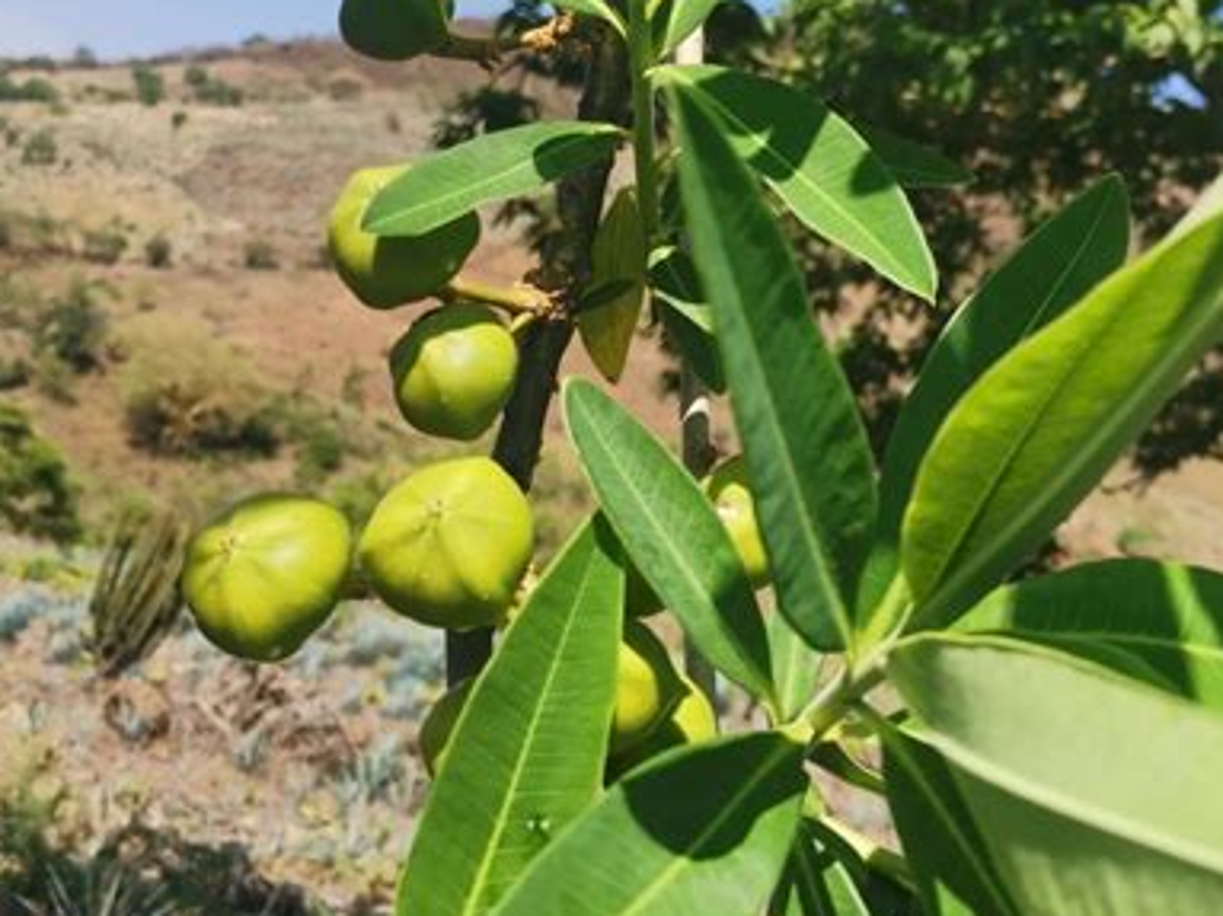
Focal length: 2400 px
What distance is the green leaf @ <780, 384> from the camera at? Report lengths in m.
0.306
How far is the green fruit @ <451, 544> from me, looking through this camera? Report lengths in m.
0.374
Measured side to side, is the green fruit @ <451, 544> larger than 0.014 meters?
Yes.
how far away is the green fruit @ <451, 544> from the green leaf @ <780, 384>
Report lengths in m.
0.090
